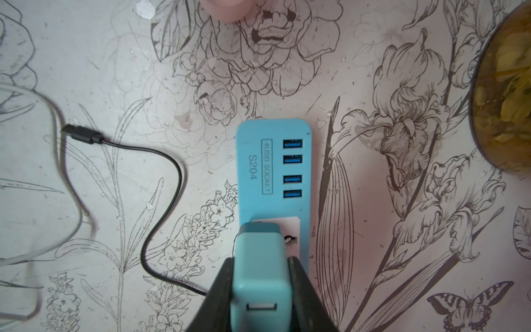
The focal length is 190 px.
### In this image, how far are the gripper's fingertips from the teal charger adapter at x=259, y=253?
0.5 inches

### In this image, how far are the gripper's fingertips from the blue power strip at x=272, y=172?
2.0 inches

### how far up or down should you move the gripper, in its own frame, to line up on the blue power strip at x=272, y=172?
1.2 inches up

